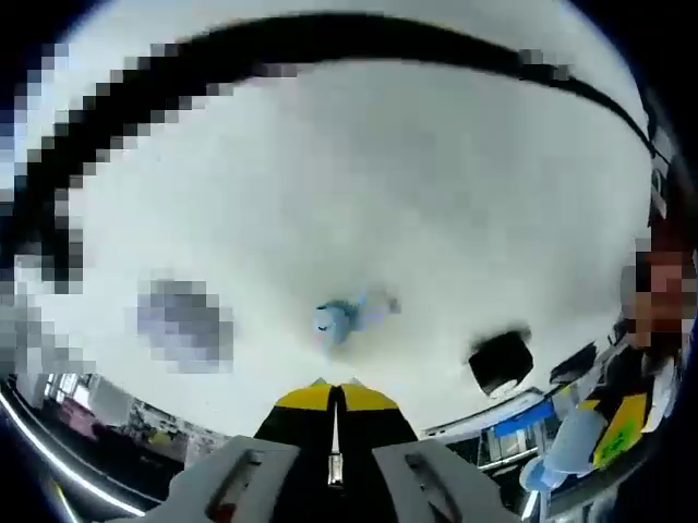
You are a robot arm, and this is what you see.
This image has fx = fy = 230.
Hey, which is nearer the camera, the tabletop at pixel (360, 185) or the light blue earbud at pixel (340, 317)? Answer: The tabletop is closest.
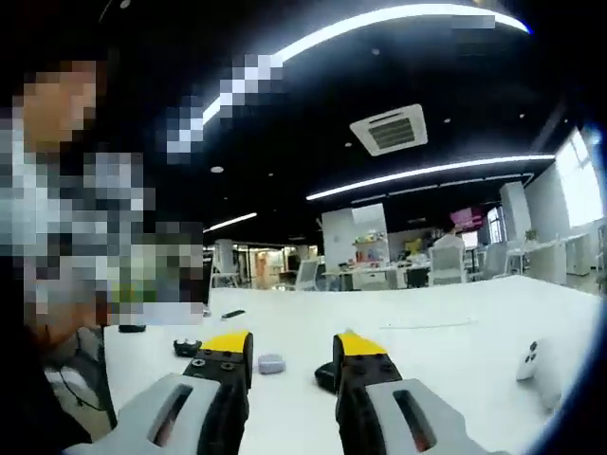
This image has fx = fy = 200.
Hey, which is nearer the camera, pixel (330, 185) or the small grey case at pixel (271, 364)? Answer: The small grey case at pixel (271, 364) is closest.
